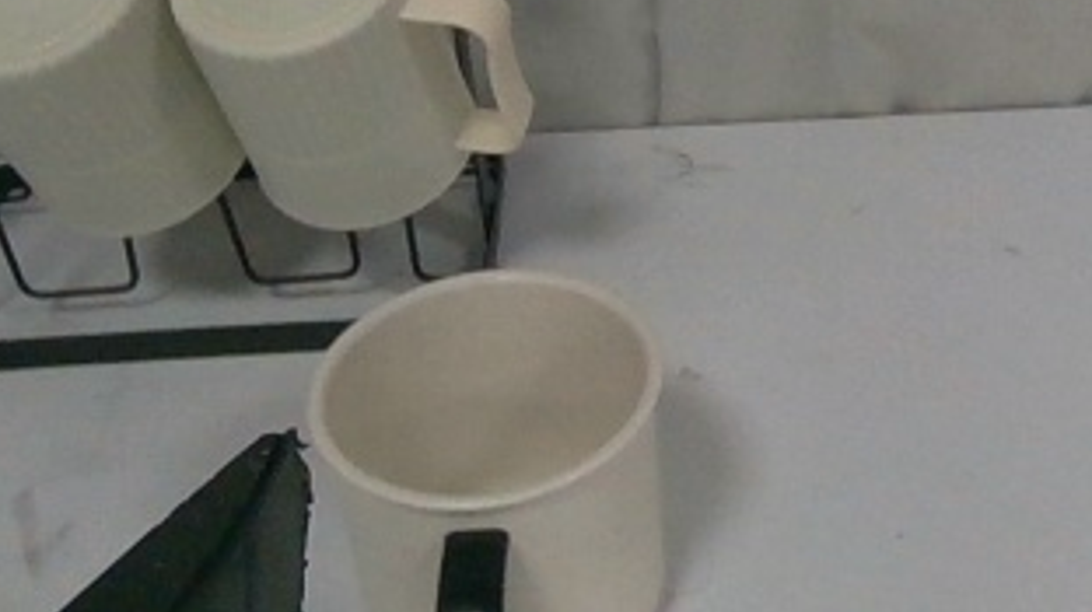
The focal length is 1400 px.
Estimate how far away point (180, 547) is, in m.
0.08
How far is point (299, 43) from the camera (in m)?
0.42
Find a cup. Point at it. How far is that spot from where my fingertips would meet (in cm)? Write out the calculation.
Where the fingertips would meet: pixel (817, 442), depth ≈ 10.0 cm
Cup: pixel (484, 407), depth ≈ 44.0 cm
Ahead = object depth − fingertip depth = 44.0 − 10.0 = 34.0 cm
Right of the fingertips ≈ -7.8 cm
Down from the fingertips ≈ 6.5 cm
Straight-line distance = √(ahead² + right² + down²) = √(34.0² + (-7.8)² + 6.5²) = 35.5 cm
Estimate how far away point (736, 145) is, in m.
0.66
